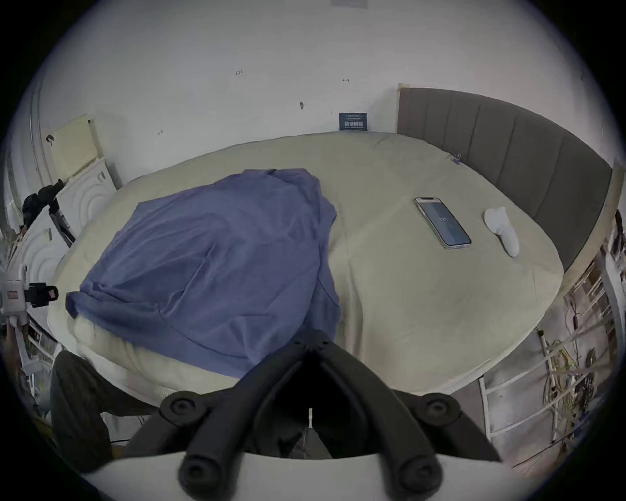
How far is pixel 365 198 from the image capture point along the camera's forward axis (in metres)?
0.365

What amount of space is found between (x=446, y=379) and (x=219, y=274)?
1.059 feet

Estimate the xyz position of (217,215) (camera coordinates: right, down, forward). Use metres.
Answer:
(-0.190, -0.071, 0.335)

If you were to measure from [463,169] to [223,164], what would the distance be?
88.5cm

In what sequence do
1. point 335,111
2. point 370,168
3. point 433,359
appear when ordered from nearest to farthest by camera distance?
point 433,359 → point 370,168 → point 335,111

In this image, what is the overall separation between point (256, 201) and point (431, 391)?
40.8cm

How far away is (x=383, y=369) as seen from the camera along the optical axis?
15.9 cm

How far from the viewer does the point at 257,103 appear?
83.1cm

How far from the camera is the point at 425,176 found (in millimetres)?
426

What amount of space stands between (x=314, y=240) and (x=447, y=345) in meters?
0.234

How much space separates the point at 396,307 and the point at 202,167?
0.876 meters

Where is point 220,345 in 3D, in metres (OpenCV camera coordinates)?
(-0.104, 0.105, 0.173)

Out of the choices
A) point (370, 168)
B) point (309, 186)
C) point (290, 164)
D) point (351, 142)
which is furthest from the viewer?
point (351, 142)

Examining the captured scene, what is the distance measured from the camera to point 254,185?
385 mm

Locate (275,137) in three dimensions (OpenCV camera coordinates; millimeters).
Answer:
(-228, -695, 987)

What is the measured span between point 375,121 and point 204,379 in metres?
1.356

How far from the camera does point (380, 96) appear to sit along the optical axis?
83.0 cm

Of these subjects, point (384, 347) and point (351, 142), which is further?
point (351, 142)

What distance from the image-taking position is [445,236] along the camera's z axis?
0.904 feet

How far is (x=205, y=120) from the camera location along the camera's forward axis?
835 mm

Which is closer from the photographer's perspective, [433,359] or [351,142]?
[433,359]

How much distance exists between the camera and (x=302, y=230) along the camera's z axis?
297 mm

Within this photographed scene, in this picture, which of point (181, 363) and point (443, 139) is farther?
point (443, 139)
